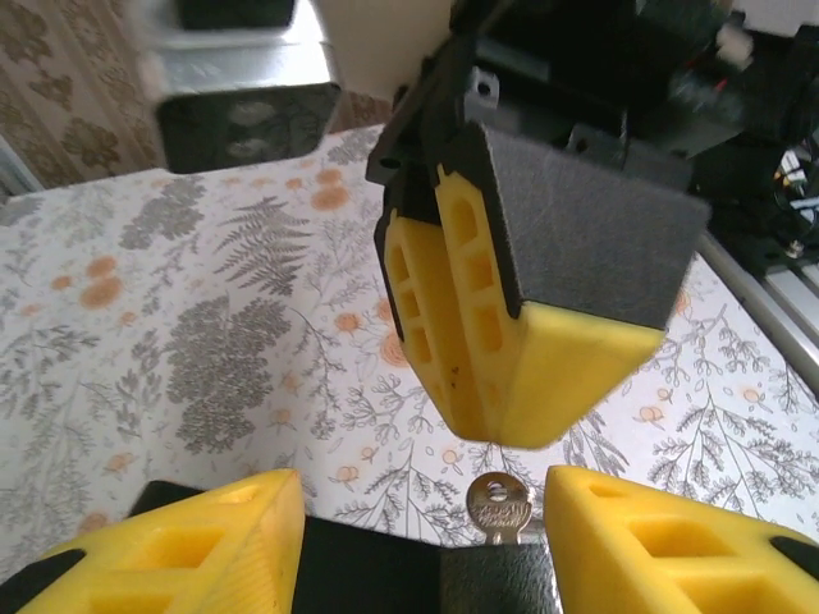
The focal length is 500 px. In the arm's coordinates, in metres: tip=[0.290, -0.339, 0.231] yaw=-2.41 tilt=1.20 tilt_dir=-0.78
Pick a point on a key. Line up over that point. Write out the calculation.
Key: pixel (499, 503)
Going straight down, the gripper lands at: (442, 540)
Offset right in the picture: about 0.014 m
Offset up in the picture: about 0.009 m
Picture right, in the arm's axes = (cos(yaw), sin(yaw)) = (cos(-2.41), sin(-2.41)) = (-0.744, -0.668)
Picture up, in the arm's axes = (-sin(yaw), cos(yaw)) = (0.668, -0.744)
Move = offset right * picture right + offset up * picture up = 0.014 * (-0.744, -0.668) + 0.009 * (0.668, -0.744) = (-0.004, -0.016) m
Target = tip + move = (0.290, -0.339) + (-0.004, -0.016) = (0.286, -0.355) m
Distance to move = sqrt((-0.004)^2 + (-0.016)^2) = 0.016 m
Lined up to begin with (within 0.02 m)? 0.016 < 0.02, so yes
